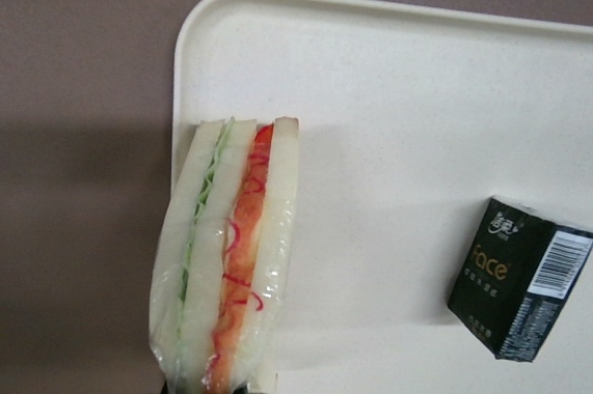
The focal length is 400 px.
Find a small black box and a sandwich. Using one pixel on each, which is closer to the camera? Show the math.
Small black box: pixel (522, 279), depth: about 19.3 cm
Sandwich: pixel (224, 275), depth: about 12.7 cm
Depths: 12.7 < 19.3
Closer: sandwich
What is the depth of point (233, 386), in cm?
11.7
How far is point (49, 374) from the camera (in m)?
0.256
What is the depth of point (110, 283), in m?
0.239
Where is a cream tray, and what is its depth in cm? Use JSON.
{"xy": [396, 100], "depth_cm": 21.3}
